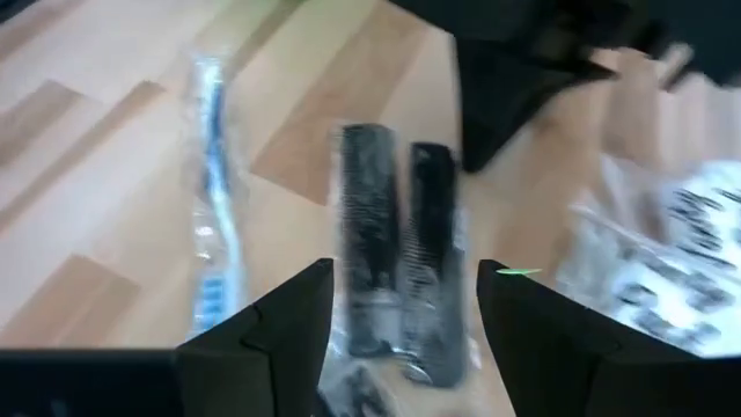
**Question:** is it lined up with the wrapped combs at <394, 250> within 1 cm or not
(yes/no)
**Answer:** no

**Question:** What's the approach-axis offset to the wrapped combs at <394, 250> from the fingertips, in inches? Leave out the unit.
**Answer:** 2.9

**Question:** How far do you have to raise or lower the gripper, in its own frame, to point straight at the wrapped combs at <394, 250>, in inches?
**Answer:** down 1.2

